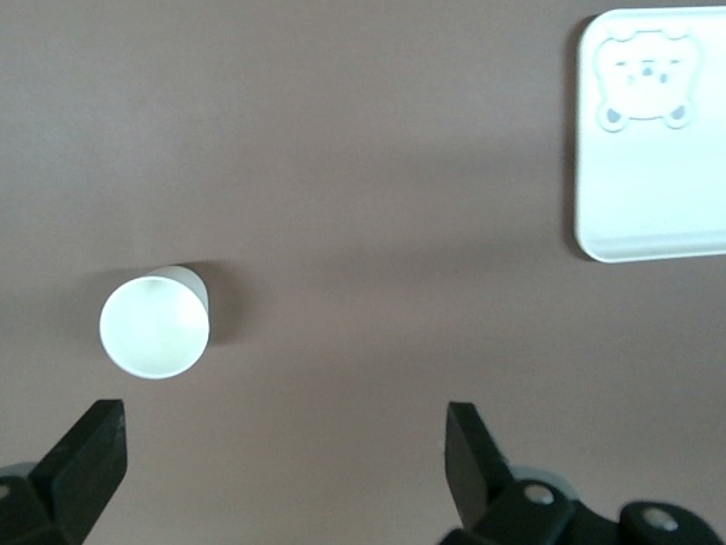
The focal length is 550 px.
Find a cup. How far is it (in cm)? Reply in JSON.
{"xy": [154, 317], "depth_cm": 40.1}
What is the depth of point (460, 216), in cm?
48.6
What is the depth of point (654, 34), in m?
0.477
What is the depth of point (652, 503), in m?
0.099
